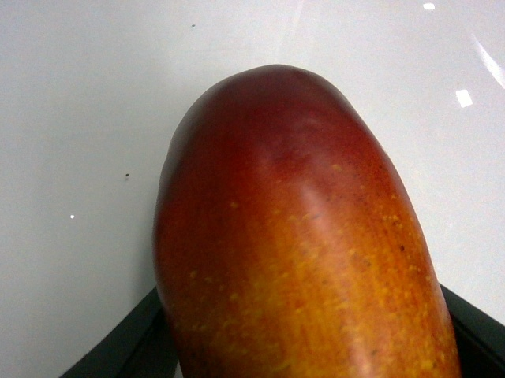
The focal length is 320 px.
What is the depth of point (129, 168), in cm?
11.7
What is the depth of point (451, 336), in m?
0.065
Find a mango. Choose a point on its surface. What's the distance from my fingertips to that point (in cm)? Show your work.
Where the fingertips would meet: pixel (287, 267), depth ≈ 10.0 cm
Mango: pixel (300, 237), depth ≈ 5.8 cm
Forward = object depth - fingertip depth = 5.8 - 10.0 = -4.2 cm
Right of the fingertips ≈ -0.1 cm
Down from the fingertips ≈ -1.5 cm
Distance = √(forward² + right² + down²) = √((-4.2)² + (-0.1)² + (-1.5)²) = 4.5 cm
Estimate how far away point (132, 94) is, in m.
0.125
